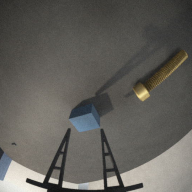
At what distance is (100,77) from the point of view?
0.13 metres

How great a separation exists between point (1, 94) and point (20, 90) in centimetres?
7.8

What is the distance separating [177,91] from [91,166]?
0.39 m

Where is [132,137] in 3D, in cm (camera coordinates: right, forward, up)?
(8.6, 20.6, -9.8)

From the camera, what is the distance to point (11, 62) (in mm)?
115

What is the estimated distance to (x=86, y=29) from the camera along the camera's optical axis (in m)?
0.10

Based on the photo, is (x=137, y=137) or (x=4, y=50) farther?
(x=137, y=137)

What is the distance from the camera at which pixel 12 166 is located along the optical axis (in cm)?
54.5

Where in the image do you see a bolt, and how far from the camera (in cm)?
(159, 76), 10.9 cm

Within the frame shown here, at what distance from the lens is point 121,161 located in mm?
294

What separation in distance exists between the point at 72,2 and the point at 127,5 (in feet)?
0.22

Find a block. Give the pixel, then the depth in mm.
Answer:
(85,118), 141 mm

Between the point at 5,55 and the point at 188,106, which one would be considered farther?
the point at 188,106

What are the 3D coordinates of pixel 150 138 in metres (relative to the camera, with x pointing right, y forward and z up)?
(0.145, 0.212, -0.110)

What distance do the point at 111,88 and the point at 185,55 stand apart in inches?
4.95

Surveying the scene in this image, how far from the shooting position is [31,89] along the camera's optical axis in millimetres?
143

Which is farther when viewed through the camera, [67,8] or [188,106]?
[188,106]

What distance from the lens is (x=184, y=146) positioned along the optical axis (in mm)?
283

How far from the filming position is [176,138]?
0.23 metres
